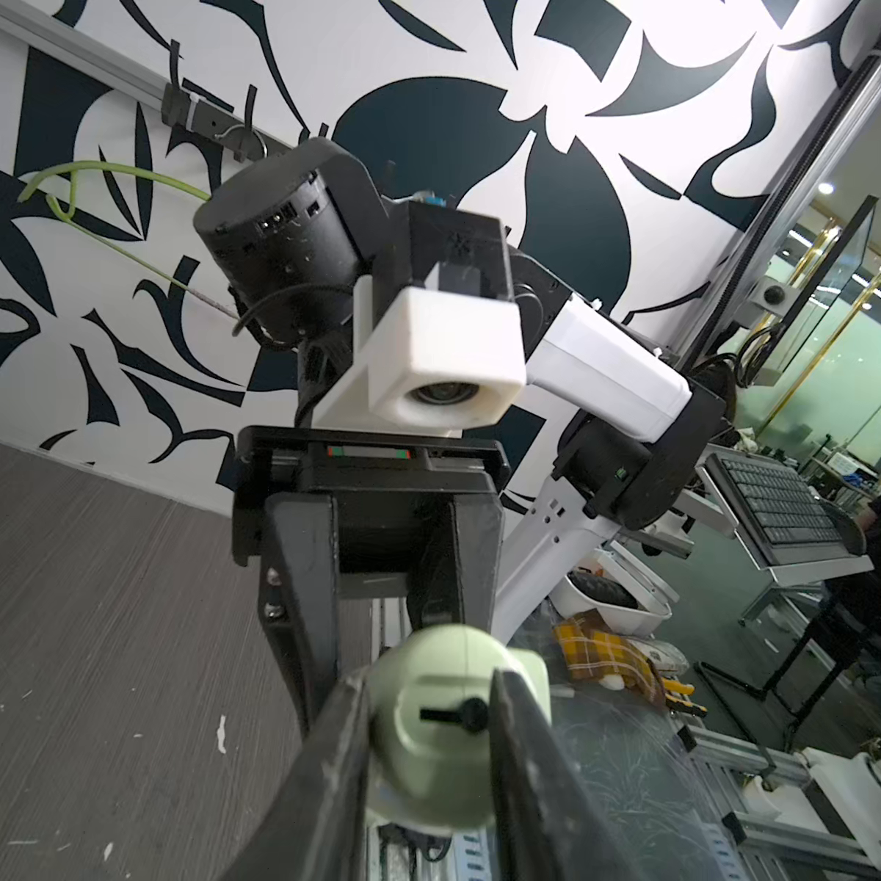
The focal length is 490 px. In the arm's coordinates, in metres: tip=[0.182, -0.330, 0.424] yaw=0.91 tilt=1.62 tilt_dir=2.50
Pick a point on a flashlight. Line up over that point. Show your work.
Flashlight: at (435, 769)
Spot straight below the gripper: (417, 710)
Gap right in the picture ≈ 0.006 m
Gap up in the picture ≈ -0.007 m
Picture right, in the arm's axes = (cos(yaw), sin(yaw)) = (cos(0.91), sin(0.91)) = (0.614, 0.790)
Picture up, in the arm's axes = (-sin(yaw), cos(yaw)) = (-0.790, 0.614)
Move = gap right · picture right + gap up · picture up = 0.006 · (0.614, 0.790) + (-0.007) · (-0.790, 0.614) = (0.009, 0.000) m
Target = tip + move = (0.182, -0.330) + (0.009, 0.000) = (0.191, -0.330) m
Distance to move = √(0.009² + 0.000²) = 0.009 m
Already lined up (within 0.02 m)? 0.009 < 0.02, so yes
